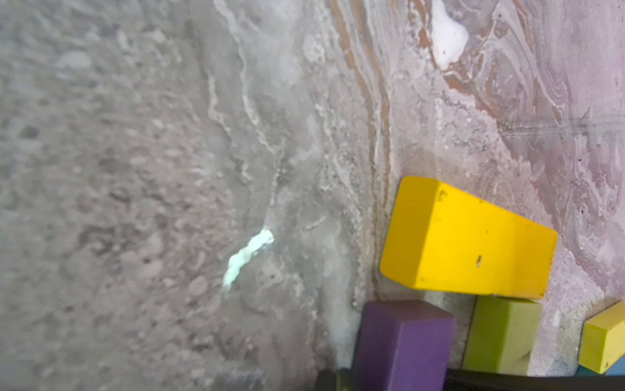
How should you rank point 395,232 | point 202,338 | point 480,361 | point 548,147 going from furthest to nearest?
point 548,147, point 480,361, point 395,232, point 202,338

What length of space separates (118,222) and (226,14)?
1.75 inches

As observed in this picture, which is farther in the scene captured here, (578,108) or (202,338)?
(578,108)

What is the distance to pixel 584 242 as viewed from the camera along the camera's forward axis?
0.652ft

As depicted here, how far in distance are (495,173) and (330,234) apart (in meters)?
0.084

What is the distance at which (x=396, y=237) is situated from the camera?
9.9 cm

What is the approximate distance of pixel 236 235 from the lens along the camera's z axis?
3.05 inches

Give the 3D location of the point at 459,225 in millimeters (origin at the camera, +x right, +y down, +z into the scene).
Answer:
(45, 8, 98)

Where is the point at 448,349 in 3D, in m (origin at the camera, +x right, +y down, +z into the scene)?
(0.043, 0.046, 0.102)

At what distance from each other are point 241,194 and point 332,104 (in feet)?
0.105

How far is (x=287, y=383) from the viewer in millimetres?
90

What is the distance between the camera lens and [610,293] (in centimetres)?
24.3

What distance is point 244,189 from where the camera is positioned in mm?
77

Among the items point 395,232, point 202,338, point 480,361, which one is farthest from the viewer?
point 480,361

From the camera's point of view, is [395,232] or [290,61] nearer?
[290,61]

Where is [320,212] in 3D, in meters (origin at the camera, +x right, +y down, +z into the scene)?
(0.002, 0.004, 0.089)

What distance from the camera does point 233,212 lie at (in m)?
0.076

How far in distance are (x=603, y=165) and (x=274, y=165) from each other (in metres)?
0.230

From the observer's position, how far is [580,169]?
181mm

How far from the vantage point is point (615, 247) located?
23.5 cm

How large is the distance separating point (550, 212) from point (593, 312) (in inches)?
4.81

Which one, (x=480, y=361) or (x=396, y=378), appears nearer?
(x=396, y=378)

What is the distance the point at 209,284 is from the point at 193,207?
0.017 metres
